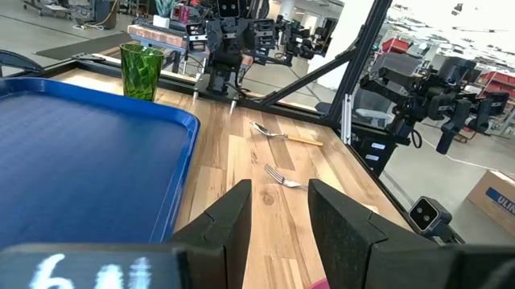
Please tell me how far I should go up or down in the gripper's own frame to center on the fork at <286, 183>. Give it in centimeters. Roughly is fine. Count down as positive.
16
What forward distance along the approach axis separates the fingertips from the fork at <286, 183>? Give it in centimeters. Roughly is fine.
31
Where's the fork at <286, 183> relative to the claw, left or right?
right
